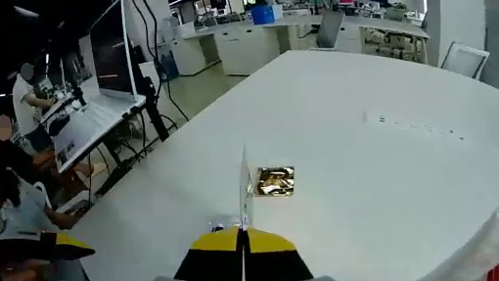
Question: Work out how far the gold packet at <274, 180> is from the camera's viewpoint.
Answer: 33.5 centimetres

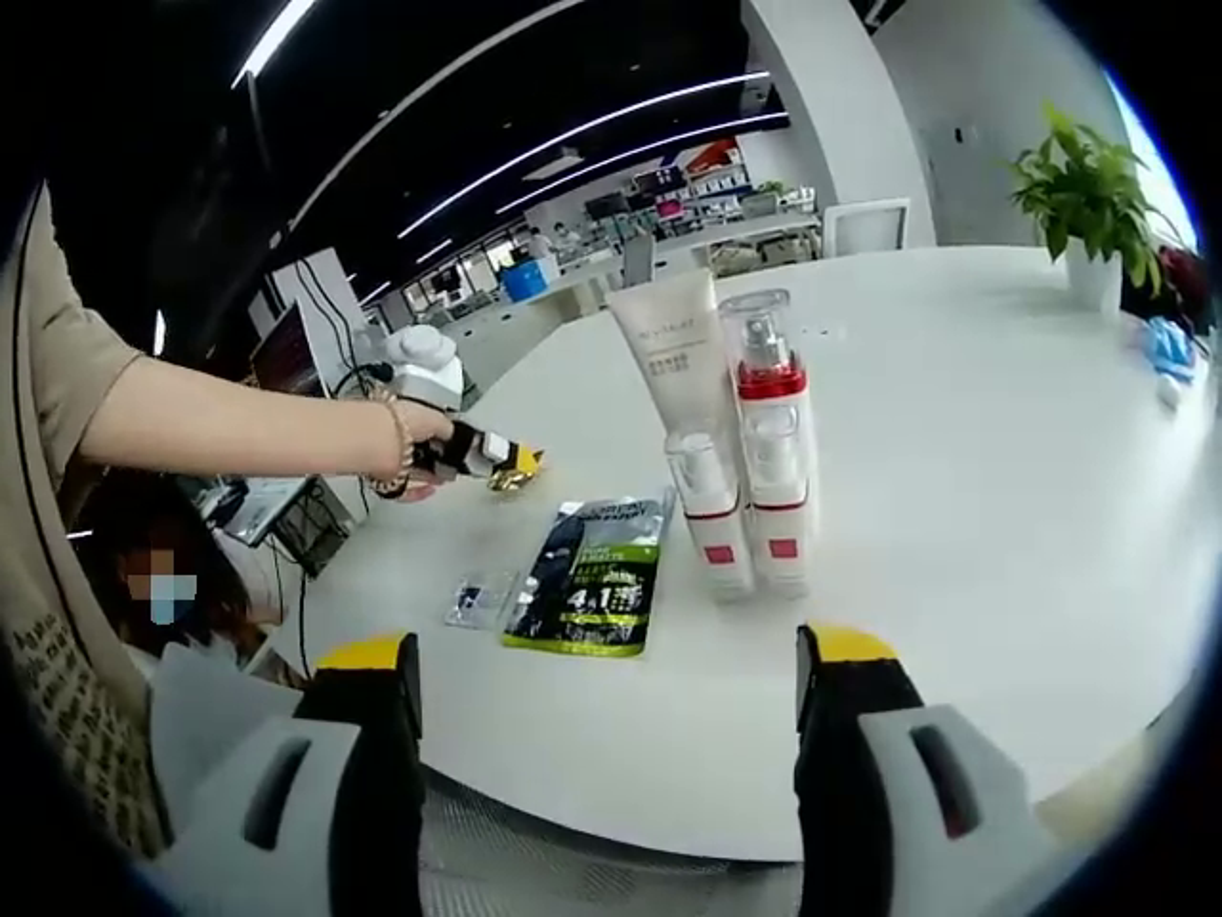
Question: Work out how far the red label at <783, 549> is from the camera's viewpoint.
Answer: 19.2 centimetres

